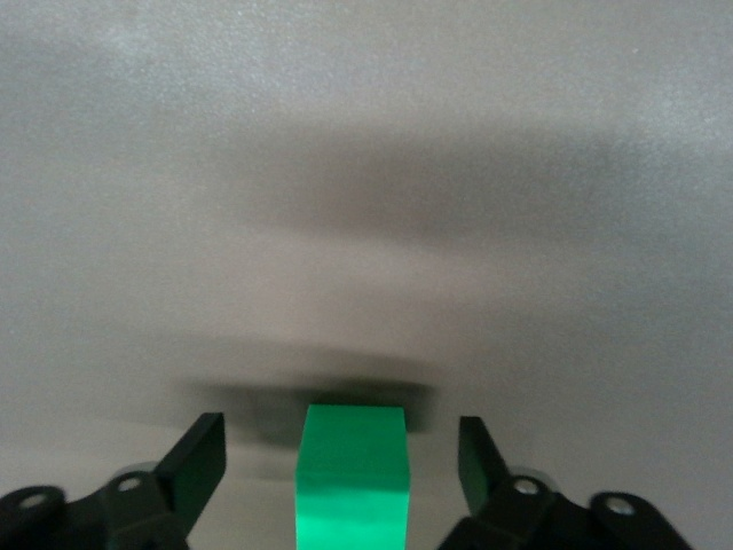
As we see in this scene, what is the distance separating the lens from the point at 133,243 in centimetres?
14.4

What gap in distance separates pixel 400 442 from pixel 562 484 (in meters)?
0.08

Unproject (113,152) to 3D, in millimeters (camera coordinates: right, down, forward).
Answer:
(-79, -39, 135)

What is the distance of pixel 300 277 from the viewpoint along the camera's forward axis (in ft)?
0.48

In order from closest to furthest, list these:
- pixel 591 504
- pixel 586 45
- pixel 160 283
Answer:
1. pixel 591 504
2. pixel 586 45
3. pixel 160 283

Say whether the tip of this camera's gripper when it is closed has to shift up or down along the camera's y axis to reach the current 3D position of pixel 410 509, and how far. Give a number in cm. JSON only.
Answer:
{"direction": "down", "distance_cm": 2.9}

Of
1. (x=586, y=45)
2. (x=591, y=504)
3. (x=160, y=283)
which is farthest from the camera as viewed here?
(x=160, y=283)

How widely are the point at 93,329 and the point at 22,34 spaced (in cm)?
9.2

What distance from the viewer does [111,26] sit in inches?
4.88

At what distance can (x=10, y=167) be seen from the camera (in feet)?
0.45

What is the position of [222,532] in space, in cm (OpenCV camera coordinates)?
(-6.1, 10.5, 18.3)

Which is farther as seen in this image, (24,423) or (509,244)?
(24,423)

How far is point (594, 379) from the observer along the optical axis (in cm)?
15.6

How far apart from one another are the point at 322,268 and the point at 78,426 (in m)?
0.12

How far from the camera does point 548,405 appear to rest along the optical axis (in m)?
0.16

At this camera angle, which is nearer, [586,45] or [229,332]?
[586,45]

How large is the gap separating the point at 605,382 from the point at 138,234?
0.549 feet

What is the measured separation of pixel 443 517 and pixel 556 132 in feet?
0.49

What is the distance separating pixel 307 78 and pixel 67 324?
0.388 feet

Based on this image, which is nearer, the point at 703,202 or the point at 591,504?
the point at 591,504

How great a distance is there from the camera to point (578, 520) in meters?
0.10

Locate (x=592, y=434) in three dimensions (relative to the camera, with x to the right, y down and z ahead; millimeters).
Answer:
(83, 58, 164)

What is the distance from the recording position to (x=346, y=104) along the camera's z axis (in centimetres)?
12.9

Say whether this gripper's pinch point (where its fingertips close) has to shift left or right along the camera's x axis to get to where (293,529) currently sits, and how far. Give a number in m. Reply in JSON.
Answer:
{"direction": "left", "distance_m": 0.021}

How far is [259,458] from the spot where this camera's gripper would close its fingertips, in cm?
3.4

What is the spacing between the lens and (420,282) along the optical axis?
14.6 centimetres

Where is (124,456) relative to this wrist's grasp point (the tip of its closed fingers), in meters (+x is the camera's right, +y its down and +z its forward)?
(-0.086, 0.007, 0.008)
